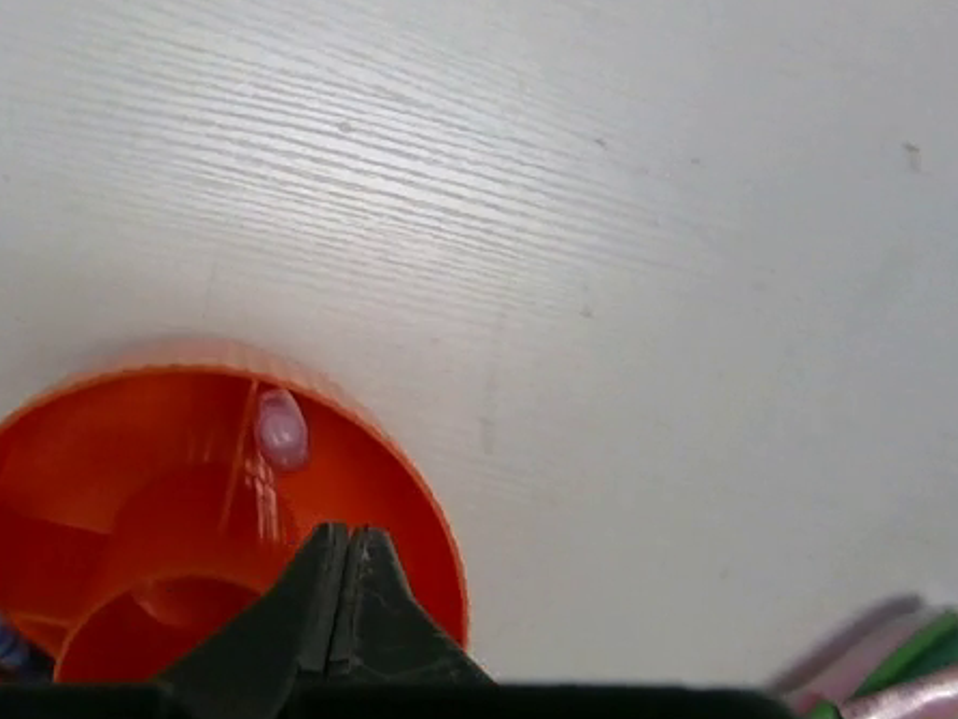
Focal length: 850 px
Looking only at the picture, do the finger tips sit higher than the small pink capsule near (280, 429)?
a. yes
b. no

b

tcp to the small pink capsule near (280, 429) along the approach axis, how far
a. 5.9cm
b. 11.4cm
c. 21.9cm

a

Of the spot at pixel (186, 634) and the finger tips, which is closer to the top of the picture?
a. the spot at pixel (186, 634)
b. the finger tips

b

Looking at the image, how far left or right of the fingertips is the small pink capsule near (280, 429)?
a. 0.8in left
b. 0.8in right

a

